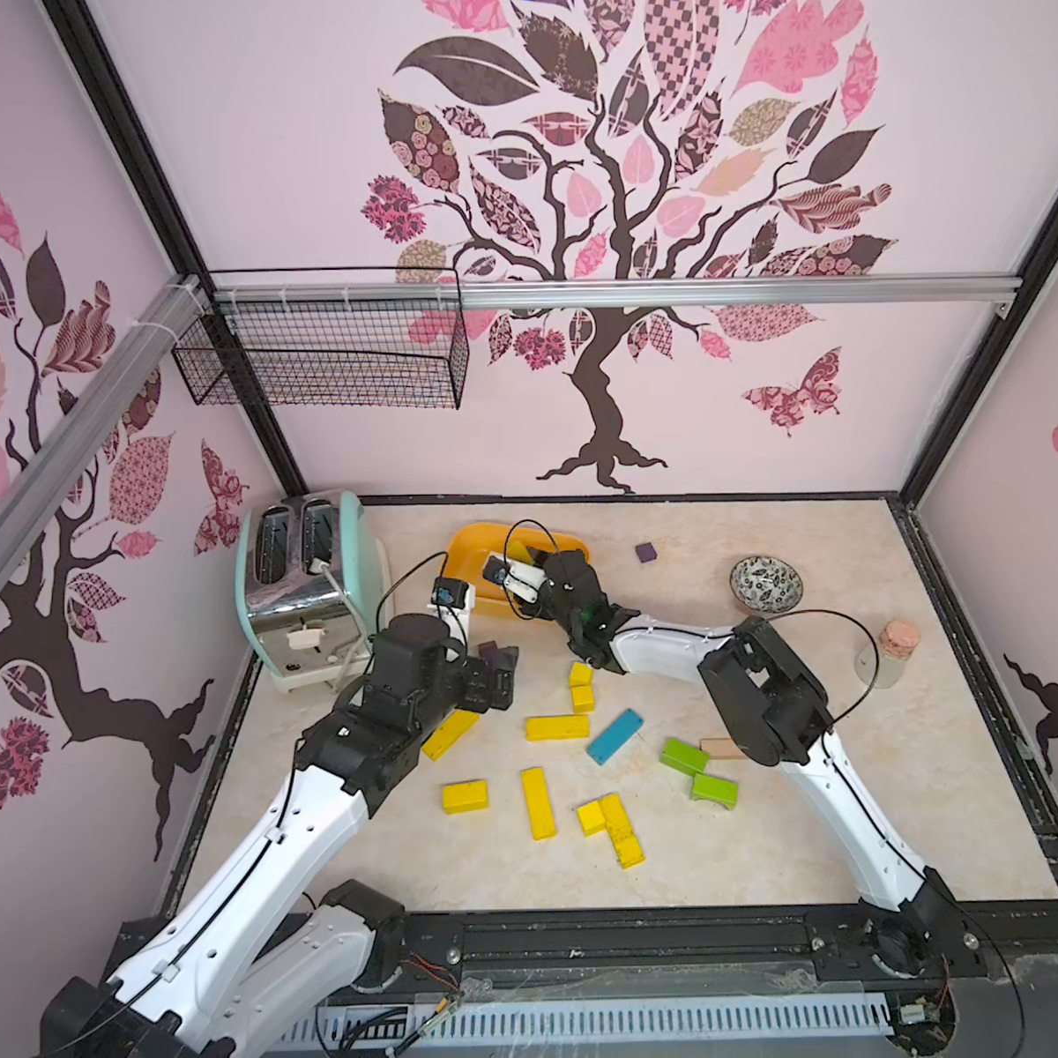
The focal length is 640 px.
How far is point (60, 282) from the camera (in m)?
0.693
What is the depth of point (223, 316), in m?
0.938
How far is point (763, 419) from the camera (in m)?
1.167
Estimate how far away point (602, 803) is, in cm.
84.9
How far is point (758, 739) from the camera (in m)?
0.622
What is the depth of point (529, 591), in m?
0.916
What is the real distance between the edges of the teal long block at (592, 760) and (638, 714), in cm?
9.3
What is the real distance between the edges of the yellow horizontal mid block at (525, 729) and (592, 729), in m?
0.096
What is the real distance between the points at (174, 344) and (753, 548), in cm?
93.9
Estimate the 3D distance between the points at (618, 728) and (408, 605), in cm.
41.6
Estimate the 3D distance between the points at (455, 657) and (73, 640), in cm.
42.7
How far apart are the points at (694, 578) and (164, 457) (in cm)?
82.3
